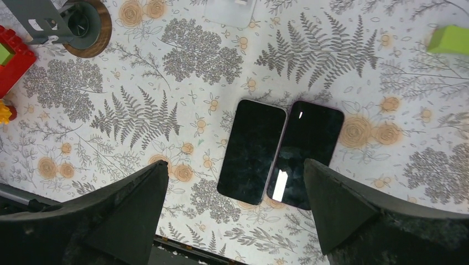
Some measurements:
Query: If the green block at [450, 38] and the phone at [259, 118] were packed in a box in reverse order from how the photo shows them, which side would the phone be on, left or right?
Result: Right.
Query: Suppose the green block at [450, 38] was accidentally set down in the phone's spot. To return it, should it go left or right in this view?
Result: Right.
